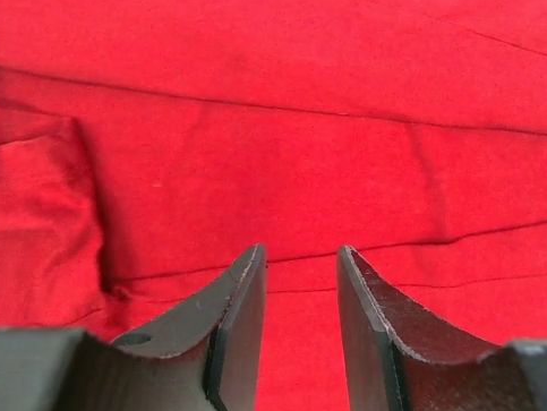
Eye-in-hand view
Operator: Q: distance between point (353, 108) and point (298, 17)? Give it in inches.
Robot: About 2.2 in apart.
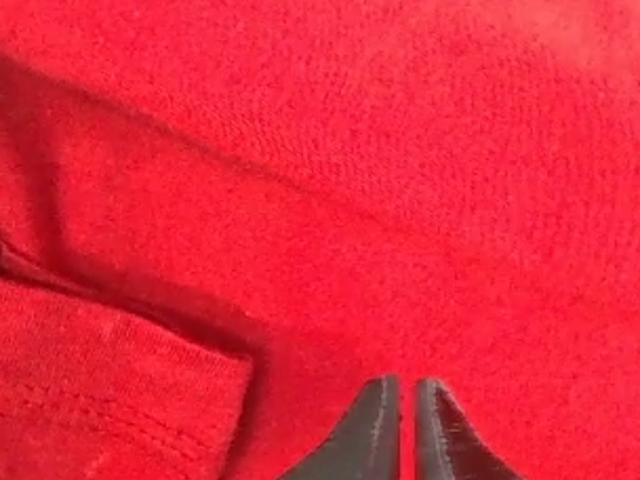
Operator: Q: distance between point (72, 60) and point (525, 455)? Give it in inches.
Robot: About 3.7 in apart.
